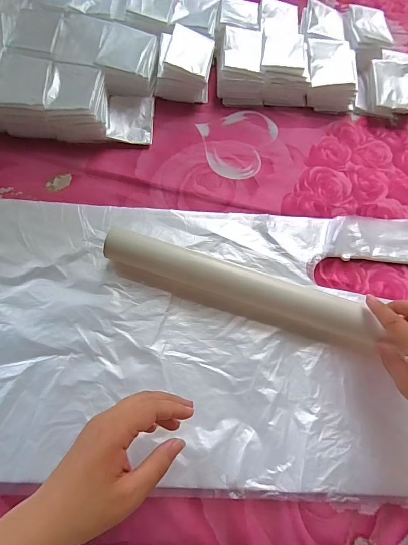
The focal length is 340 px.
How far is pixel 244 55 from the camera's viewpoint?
0.495 meters

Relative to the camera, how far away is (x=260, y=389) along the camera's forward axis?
0.359m

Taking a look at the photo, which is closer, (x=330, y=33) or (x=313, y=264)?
(x=313, y=264)

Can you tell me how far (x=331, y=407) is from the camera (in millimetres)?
354

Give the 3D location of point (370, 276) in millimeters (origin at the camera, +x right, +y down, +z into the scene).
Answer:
(207, 5, 423)

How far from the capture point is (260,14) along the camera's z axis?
535mm

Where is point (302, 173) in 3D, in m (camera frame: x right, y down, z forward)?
(0.138, -0.138, 0.474)

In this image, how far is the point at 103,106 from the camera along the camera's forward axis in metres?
0.458

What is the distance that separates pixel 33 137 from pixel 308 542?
1.862 ft

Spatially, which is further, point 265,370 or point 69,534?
point 265,370

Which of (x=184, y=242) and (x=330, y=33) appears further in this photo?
(x=330, y=33)

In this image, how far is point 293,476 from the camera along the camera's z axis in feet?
1.065

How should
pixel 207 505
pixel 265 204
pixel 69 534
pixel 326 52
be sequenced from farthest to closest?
pixel 326 52
pixel 265 204
pixel 207 505
pixel 69 534

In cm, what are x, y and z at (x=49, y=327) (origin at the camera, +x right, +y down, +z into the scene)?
(-17.0, 6.1, 37.3)

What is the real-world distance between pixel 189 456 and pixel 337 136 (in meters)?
0.472

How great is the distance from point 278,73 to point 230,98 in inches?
2.95

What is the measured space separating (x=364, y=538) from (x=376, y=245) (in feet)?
1.024

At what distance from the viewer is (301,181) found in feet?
1.540

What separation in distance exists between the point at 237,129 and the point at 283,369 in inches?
13.58

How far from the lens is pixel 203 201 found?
1.485 feet

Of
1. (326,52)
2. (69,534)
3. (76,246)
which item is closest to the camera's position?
(69,534)

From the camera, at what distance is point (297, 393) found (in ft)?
1.174
